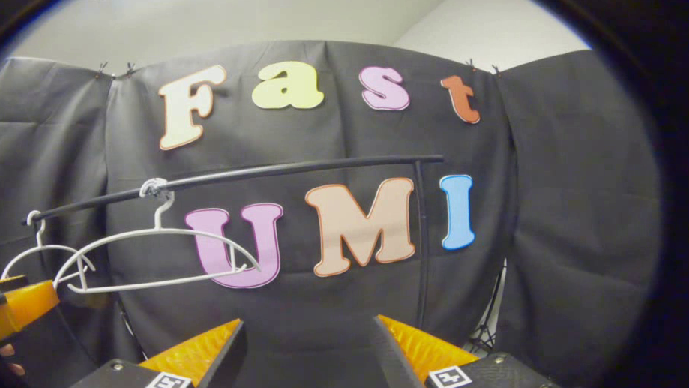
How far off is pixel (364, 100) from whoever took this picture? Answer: 31.2 inches
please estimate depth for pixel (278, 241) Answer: 26.9 inches
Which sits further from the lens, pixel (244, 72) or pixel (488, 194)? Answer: pixel (488, 194)
